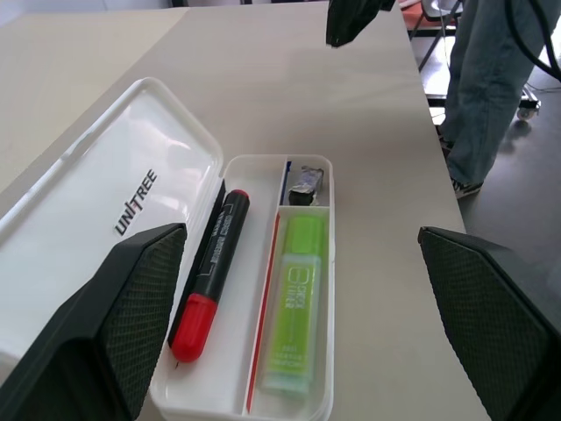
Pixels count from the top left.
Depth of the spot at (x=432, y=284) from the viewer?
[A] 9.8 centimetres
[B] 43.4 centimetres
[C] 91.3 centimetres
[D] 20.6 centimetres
A
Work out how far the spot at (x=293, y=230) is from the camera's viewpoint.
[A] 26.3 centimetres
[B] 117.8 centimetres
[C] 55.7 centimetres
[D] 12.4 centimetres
A
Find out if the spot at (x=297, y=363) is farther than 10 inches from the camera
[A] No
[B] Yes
A
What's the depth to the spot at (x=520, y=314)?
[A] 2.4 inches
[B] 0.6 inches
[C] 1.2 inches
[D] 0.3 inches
A
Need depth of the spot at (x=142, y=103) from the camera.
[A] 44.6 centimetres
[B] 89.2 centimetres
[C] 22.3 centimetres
C
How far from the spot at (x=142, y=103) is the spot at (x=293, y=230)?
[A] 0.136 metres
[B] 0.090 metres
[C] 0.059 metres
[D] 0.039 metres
A
